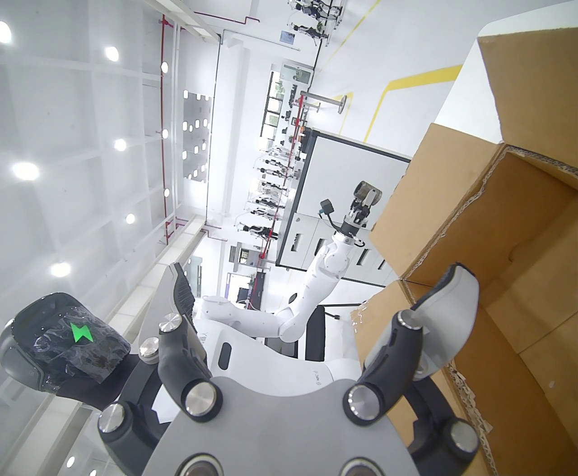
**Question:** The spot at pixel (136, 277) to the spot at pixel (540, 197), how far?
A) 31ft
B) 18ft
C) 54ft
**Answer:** B) 18ft

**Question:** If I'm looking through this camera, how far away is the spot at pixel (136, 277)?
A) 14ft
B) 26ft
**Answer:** A) 14ft

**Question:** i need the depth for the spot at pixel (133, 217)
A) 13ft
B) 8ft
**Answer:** A) 13ft

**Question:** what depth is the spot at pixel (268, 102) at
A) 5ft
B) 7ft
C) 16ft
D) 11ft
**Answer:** C) 16ft

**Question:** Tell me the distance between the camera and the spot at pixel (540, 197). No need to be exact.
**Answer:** 1ft.

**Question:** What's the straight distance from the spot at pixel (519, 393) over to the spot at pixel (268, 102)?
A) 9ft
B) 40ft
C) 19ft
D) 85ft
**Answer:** C) 19ft

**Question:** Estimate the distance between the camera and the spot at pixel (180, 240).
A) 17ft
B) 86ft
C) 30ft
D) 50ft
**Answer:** A) 17ft

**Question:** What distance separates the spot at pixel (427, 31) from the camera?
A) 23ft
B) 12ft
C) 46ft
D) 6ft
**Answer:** D) 6ft

